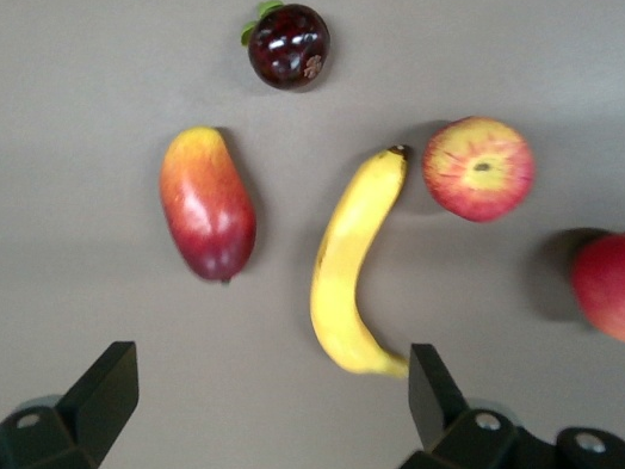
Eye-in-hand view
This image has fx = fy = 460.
For the fingertips to be even with the apple at x=477, y=158, the arm must advance 15.0 centimetres.
For the fingertips to be even with the dark red round fruit at x=289, y=43, the arm must advance 17.0 centimetres.
In the wrist camera view, aligning the jaws with the banana takes a move of 6.2 centimetres to the right and 4.5 centimetres up.
To line up with the apple at x=477, y=158, the gripper must shift right.
